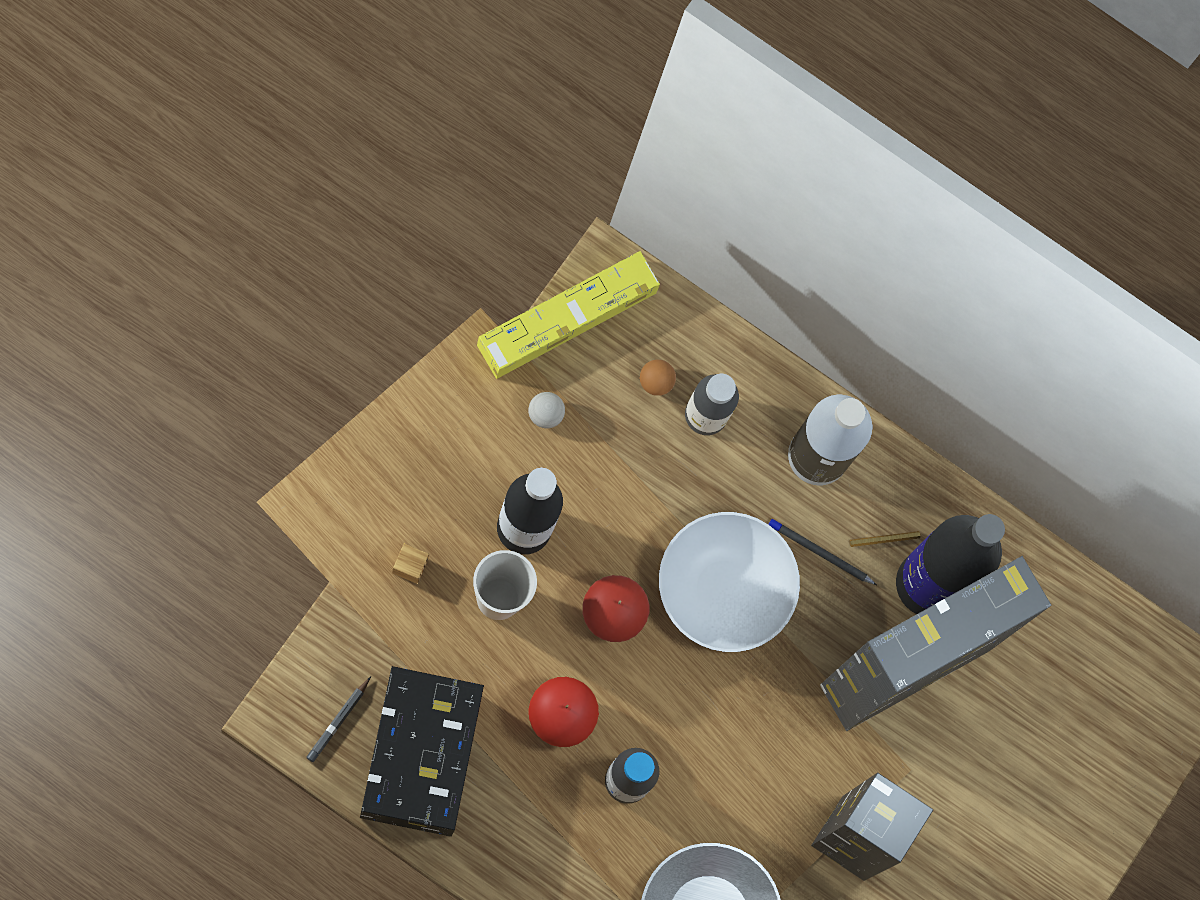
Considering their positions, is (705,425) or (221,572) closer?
(705,425)

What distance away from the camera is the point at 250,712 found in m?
3.357

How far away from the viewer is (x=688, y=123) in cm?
338.4

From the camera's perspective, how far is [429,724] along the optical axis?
10.844 feet

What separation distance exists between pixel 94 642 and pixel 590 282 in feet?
3.692

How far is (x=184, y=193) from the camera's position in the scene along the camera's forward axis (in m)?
4.400

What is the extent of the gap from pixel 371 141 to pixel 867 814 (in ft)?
5.257

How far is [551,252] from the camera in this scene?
443.4cm

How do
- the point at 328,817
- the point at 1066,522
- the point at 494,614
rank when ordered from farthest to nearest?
the point at 328,817 > the point at 1066,522 > the point at 494,614

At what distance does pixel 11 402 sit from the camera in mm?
4310

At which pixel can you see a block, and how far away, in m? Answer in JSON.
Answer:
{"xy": [410, 563], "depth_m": 3.378}

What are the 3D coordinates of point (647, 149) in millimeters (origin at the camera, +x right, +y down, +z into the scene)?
(53, -335, 3529)

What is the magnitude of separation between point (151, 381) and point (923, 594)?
1.384 meters

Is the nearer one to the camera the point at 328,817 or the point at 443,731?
the point at 443,731

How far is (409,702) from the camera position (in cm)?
330.8

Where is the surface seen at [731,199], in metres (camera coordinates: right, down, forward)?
(0.146, -0.277, 3.502)

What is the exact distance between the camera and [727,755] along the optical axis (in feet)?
11.142

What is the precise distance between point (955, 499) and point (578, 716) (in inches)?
19.65
